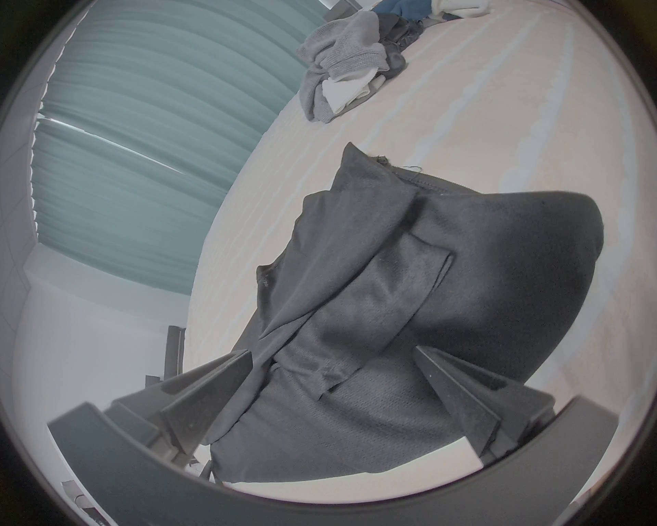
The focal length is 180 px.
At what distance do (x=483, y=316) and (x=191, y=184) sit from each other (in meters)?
1.81

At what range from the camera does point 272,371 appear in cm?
15.2

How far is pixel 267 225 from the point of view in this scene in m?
0.30

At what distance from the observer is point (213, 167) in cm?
118.6

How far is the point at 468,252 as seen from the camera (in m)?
0.07

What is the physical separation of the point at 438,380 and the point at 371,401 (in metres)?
0.04

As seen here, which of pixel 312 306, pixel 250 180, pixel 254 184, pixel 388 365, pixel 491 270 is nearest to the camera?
pixel 491 270

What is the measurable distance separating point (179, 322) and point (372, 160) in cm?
260.1

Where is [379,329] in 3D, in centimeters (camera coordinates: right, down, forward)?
(2.9, 3.7, 9.5)

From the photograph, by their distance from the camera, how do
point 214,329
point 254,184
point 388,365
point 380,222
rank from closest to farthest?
point 388,365, point 380,222, point 214,329, point 254,184

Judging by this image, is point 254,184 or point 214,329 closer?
point 214,329

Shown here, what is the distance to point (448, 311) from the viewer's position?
0.07 m

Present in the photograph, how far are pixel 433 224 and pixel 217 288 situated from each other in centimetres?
51.5

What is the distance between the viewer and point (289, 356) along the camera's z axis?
0.14m

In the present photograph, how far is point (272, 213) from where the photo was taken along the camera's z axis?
297 mm

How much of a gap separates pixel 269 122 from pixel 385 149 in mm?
1441

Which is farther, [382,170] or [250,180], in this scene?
[250,180]

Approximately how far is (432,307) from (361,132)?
21.3cm

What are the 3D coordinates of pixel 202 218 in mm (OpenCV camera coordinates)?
(-1197, -431, 1453)

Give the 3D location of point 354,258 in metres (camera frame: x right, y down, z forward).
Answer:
(0.017, -0.003, 0.114)

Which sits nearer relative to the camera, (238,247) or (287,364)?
(287,364)

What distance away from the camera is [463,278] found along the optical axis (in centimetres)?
7.3

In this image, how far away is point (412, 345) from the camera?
0.280ft
